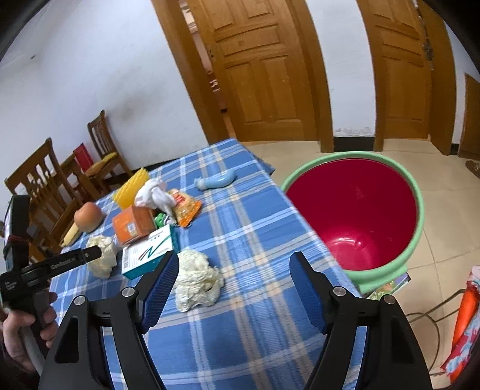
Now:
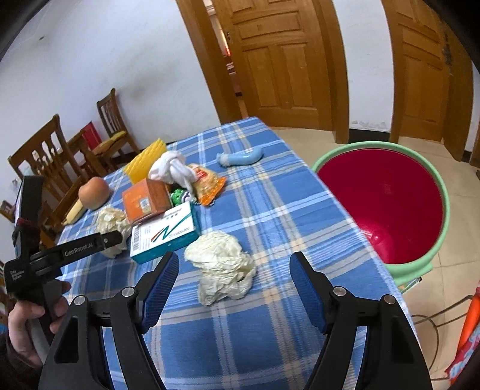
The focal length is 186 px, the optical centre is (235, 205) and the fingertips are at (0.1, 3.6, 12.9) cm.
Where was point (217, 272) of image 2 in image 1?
[187, 283]
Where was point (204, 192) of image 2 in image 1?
[182, 215]
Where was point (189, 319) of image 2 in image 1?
[169, 324]
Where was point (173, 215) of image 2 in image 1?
[156, 237]
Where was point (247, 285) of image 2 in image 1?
[215, 294]
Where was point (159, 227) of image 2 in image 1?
[144, 248]
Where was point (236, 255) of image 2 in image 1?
[203, 269]
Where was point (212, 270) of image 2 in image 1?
[183, 282]
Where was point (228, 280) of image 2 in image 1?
[196, 289]
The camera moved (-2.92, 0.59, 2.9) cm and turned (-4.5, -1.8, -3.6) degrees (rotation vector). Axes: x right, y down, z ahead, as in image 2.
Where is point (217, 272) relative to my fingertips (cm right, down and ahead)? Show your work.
In image 1: (187, 283)
Lens distortion: too large to triangulate
Estimated depth ≈ 13.2 cm
Right of the camera ≈ -1.4 cm
Down from the camera ≈ 5.0 cm
Offset = (right, down, depth) − fingertips = (-1.4, 5.0, 13.2) − (0.1, 3.6, 12.9) = (-1.5, 1.4, 0.3) cm
Between the fingers? maybe
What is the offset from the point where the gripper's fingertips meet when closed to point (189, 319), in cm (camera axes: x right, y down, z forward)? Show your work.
In image 1: (169, 324)
Lens distortion: too large to triangulate
Estimated depth ≈ 14.0 cm
Right of the camera ≈ -4.2 cm
Down from the camera ≈ 10.2 cm
Offset = (right, down, depth) − fingertips = (-4.2, 10.2, 14.0) − (0.1, 3.6, 12.9) = (-4.3, 6.6, 1.1) cm
Between the fingers? no
